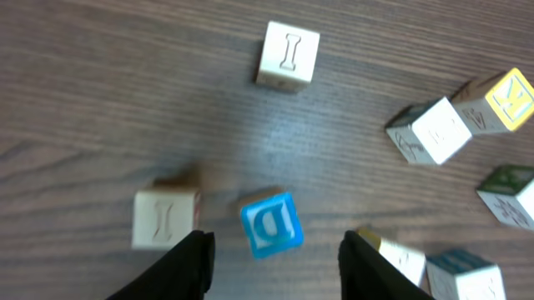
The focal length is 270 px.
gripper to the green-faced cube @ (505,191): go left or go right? Relative to the end effector, the green-faced cube @ (505,191) falls on the right.
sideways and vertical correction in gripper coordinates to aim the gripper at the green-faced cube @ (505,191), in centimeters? The in-plane displacement from the gripper axis to the green-faced cube @ (505,191) amounts to 15.8 centimeters to the right and 3.0 centimeters down.
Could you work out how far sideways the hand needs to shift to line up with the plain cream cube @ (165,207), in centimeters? The lateral move that lines the hand up with the plain cream cube @ (165,207) is 5.3 centimeters to the left.
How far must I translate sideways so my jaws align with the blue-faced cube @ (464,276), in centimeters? The left-right offset of the blue-faced cube @ (464,276) with respect to the end effector is 12.0 centimeters to the right.
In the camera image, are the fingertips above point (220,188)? No.
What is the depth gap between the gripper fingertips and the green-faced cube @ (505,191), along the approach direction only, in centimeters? The forward offset of the green-faced cube @ (505,191) from the gripper's fingertips along the gripper's axis is 7.8 centimeters.
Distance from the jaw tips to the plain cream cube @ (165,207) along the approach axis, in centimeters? The gripper's remaining advance to be level with the plain cream cube @ (165,207) is 4.4 centimeters.
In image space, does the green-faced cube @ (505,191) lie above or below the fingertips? The green-faced cube @ (505,191) appears above the fingertips in the picture.
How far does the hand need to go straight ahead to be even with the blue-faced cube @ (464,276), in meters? Along the gripper's pointing direction, the blue-faced cube @ (464,276) lies ahead of the fingertips by 0.042 meters.
